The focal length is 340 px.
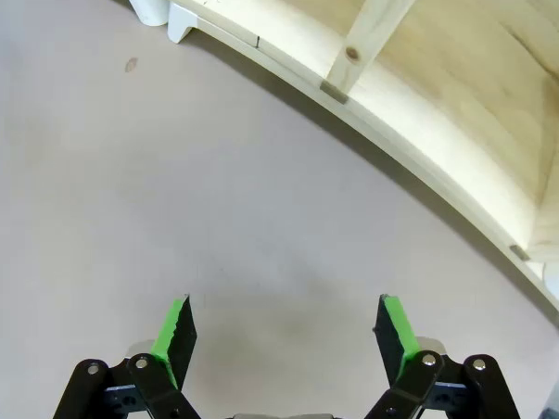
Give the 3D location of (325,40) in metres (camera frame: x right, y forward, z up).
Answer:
(0.033, 0.216, 0.120)

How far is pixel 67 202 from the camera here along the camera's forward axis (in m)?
0.238

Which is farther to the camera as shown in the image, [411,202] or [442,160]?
[411,202]

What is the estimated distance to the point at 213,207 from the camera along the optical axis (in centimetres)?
25.5

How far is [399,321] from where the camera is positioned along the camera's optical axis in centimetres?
11.2

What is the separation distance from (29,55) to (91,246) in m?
0.220

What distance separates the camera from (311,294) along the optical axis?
254 millimetres

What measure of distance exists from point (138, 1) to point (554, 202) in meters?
0.395

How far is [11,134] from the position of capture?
238 mm

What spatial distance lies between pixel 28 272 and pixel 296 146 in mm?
253

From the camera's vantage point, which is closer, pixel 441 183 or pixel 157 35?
pixel 441 183

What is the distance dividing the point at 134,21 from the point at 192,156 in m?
0.159

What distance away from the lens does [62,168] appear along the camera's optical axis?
241 mm

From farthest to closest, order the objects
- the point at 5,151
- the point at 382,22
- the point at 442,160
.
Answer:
the point at 5,151 > the point at 442,160 > the point at 382,22

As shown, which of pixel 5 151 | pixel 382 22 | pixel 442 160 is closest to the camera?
pixel 382 22

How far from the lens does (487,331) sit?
0.879ft

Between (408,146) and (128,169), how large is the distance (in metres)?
0.212

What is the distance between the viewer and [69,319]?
224mm

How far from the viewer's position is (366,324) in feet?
0.837

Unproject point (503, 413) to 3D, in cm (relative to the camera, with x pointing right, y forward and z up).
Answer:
(6.0, 6.3, -5.4)

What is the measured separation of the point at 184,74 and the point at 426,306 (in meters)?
0.292

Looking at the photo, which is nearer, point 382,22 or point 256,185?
point 382,22

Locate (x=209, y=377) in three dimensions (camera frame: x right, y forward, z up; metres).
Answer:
(-0.054, 0.233, -0.130)
